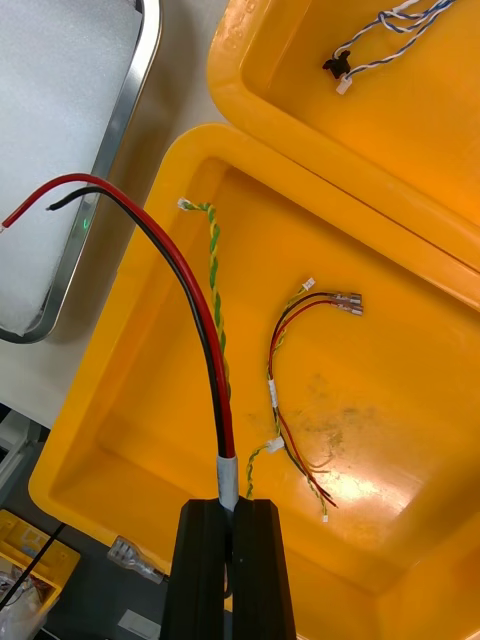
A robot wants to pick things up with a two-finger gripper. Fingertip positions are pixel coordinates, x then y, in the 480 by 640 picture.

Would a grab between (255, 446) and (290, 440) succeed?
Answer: No

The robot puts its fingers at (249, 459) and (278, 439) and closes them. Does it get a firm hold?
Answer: No

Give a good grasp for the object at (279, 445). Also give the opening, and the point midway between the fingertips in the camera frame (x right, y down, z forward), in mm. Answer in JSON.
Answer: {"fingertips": [[231, 470], [299, 426]], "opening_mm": 76, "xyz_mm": [26, 106, 321]}

